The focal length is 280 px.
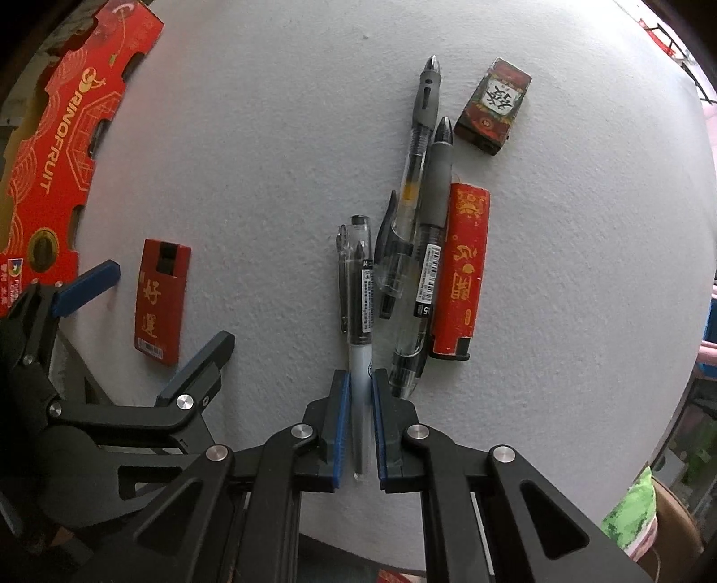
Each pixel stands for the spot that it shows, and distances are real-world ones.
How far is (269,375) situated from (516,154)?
159mm

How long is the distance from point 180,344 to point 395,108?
0.160 m

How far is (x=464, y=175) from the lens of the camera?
0.107 meters

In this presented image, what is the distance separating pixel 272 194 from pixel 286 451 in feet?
0.338

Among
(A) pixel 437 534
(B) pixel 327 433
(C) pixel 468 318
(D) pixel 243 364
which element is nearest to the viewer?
(A) pixel 437 534

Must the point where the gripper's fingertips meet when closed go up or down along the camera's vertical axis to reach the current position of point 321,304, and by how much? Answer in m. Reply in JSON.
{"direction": "up", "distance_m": 0.036}

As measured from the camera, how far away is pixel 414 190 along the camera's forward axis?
0.336 feet

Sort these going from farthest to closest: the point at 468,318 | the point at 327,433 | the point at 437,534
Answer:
the point at 468,318
the point at 327,433
the point at 437,534

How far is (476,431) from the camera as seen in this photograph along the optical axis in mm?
122

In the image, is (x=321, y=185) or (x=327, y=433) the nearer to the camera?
(x=327, y=433)

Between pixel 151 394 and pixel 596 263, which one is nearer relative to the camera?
pixel 596 263

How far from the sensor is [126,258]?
12.3cm

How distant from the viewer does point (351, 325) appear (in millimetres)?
108

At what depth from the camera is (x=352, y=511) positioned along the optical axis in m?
0.133

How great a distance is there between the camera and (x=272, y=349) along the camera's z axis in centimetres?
12.2

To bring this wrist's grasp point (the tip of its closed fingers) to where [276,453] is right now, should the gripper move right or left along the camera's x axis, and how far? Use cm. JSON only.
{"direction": "left", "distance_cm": 2.3}

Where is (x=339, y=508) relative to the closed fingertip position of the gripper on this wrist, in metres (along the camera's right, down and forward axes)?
(-0.014, 0.085, 0.004)

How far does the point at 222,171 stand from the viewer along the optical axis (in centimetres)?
11.3

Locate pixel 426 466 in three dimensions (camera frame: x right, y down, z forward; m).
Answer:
(0.017, 0.042, 0.062)

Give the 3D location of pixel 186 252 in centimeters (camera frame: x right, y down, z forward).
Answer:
(-8.5, -2.5, 11.5)

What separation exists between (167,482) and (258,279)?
3.66 inches

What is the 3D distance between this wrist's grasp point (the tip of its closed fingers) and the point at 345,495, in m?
0.073

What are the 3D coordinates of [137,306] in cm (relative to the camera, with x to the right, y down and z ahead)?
(-12.0, 0.1, 11.3)

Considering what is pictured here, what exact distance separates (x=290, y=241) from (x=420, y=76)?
102 mm

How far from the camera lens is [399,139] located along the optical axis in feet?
0.351

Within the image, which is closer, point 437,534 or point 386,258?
point 437,534
